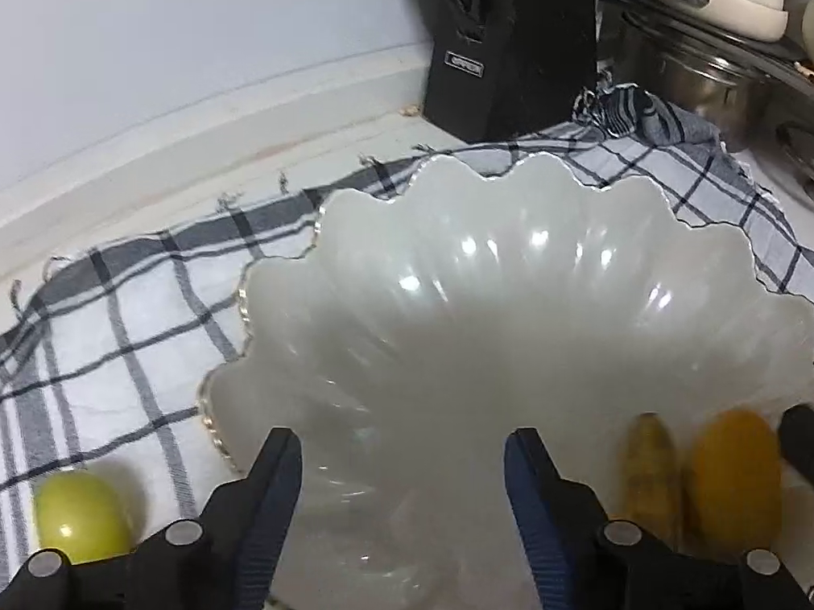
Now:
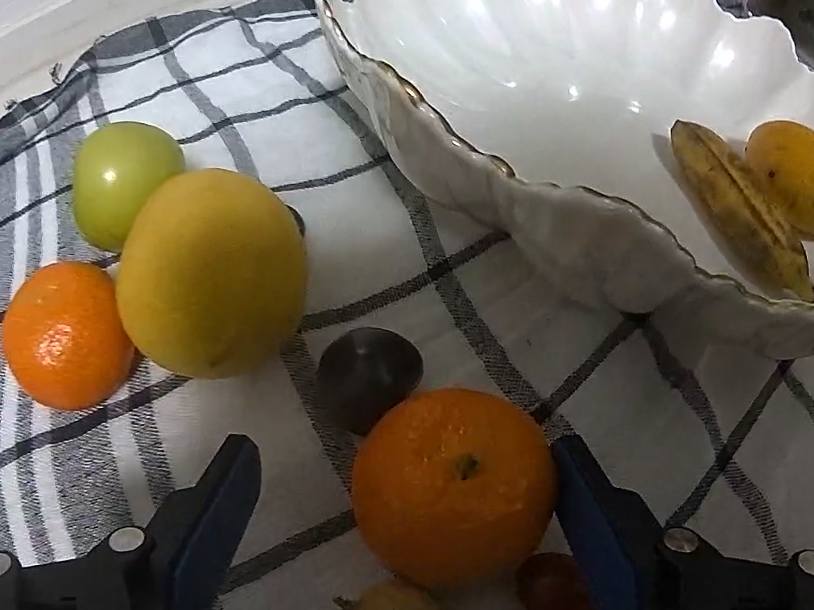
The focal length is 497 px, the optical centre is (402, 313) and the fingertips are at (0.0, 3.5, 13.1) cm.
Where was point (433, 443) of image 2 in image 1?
out of view
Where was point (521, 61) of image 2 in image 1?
[452, 327]
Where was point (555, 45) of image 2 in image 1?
[491, 299]
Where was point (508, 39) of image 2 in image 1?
[437, 303]
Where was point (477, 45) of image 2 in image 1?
[398, 325]
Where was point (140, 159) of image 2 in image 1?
[89, 514]
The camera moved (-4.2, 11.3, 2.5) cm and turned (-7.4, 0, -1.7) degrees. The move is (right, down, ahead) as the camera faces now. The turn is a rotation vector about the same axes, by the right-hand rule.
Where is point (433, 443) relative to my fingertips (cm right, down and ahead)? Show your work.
Same point in image 1: out of view, so can't triangulate
Depth by eye ≈ 9.8 cm
Right of the camera = (x − centre x) × depth / focal length = (433 − 402) × 9.8 / 497 = 0.6 cm
Down from the camera = (y − centre y) × depth / focal length = (443 − 313) × 9.8 / 497 = 2.6 cm
From the fingertips = (right, down, depth) − fingertips = (0.6, 2.6, 9.8) − (0.0, 3.5, 13.1) = (0.6, -0.9, -3.3) cm
Between the fingers? maybe
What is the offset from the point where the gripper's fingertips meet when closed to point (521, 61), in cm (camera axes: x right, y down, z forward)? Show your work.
Same point in image 1: (452, 327)
Lens distortion: too large to triangulate
Depth by eye ≈ 23.9 cm
Right of the camera ≈ 6.4 cm
Down from the camera ≈ -13.7 cm
From the fingertips = (right, down, depth) − fingertips = (6.4, -13.7, 23.9) − (0.0, 3.5, 13.1) = (6.4, -17.2, 10.8) cm
Between the fingers? no
